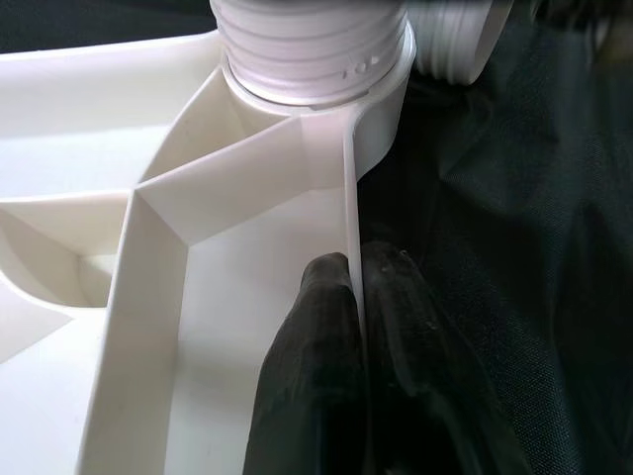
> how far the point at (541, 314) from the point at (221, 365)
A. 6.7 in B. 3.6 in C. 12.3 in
B
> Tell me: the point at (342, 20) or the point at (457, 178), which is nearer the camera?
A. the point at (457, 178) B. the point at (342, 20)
B
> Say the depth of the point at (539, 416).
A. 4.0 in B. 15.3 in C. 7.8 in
A
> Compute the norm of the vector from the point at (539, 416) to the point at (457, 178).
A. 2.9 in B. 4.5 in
A
